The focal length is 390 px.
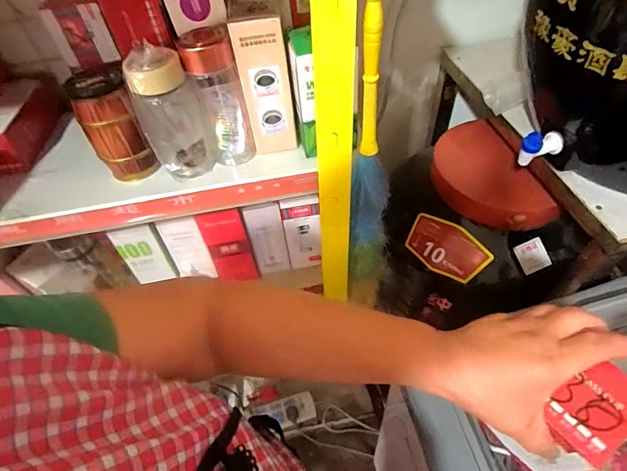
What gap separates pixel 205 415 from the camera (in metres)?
0.264

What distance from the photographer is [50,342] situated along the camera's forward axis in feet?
0.674

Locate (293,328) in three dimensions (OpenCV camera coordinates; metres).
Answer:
(-0.016, 0.072, 0.305)

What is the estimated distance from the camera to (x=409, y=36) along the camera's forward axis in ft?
2.723

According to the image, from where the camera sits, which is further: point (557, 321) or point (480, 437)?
point (480, 437)

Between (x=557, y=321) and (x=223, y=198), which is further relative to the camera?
(x=223, y=198)

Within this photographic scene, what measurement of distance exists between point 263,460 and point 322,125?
31.5 centimetres

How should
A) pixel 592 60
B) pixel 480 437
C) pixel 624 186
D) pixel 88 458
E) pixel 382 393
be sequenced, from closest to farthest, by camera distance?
pixel 88 458 → pixel 592 60 → pixel 480 437 → pixel 624 186 → pixel 382 393

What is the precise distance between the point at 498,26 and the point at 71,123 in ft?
2.685

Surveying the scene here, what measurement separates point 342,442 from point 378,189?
95.6 centimetres

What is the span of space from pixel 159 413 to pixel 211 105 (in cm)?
46.0

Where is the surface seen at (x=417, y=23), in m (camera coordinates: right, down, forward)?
(0.213, -0.434, 0.811)

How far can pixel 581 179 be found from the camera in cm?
54.9

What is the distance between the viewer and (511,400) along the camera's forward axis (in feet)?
0.894

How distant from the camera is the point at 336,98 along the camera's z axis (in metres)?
0.395

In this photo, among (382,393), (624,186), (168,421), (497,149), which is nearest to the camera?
(168,421)

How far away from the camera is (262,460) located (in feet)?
0.899

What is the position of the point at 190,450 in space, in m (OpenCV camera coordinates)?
(-0.074, 0.129, 0.237)

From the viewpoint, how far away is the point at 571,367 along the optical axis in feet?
0.874

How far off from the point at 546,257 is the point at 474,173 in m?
0.186

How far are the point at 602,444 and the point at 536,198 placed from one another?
17.58 inches

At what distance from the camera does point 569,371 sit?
10.49 inches
